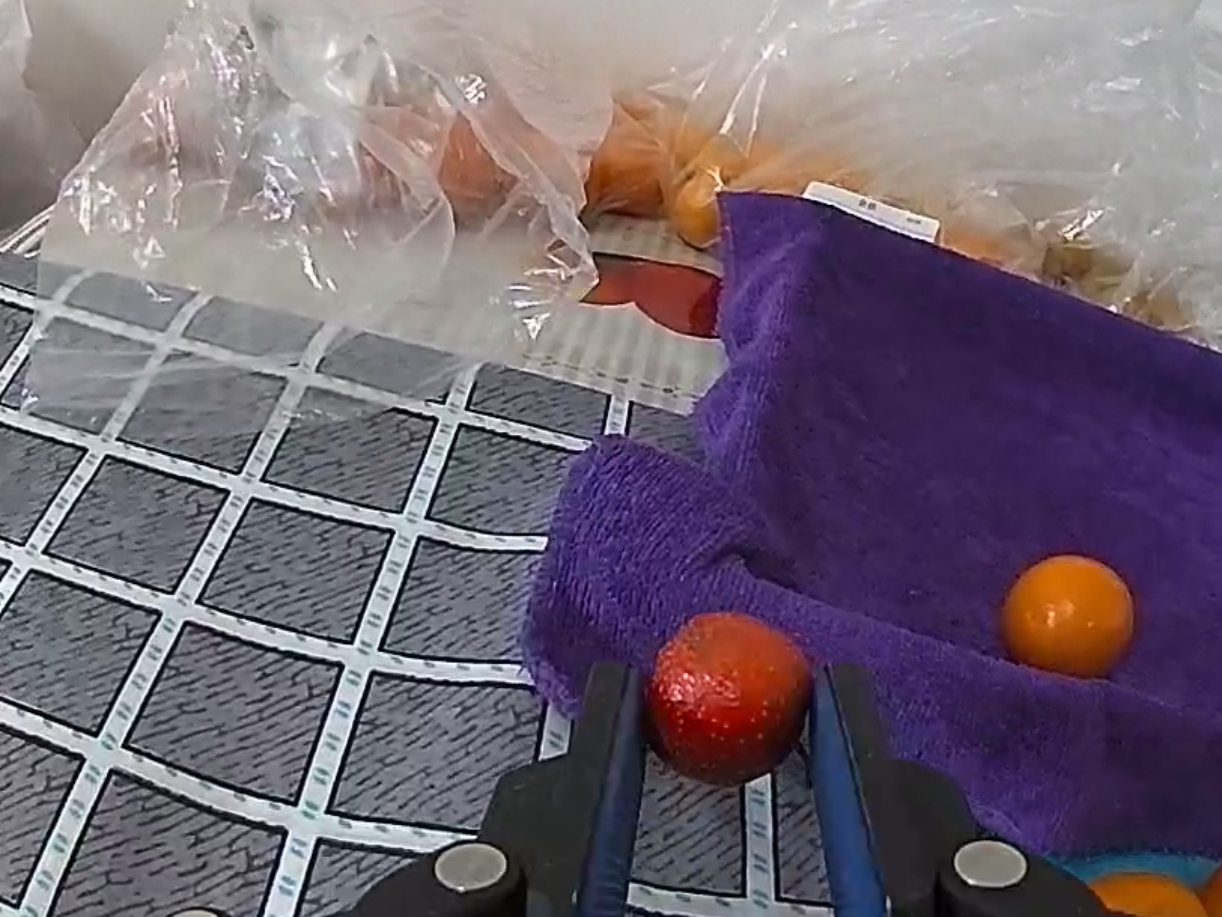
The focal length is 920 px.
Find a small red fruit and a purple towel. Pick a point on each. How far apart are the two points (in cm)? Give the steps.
Small red fruit: pixel (726, 688), depth ≈ 11.0 cm
Purple towel: pixel (918, 423), depth ≈ 29.1 cm
Offset in the image plane ≈ 7.2 cm
Depth offset = 29.1 - 11.0 = 18.1 cm
Total distance = sqrt(offset in the image plane^2 + depth offset^2) = sqrt(7.2^2 + 18.1^2) = 19.5 cm
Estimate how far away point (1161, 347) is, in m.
0.331
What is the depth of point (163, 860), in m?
0.127
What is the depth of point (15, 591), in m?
0.156
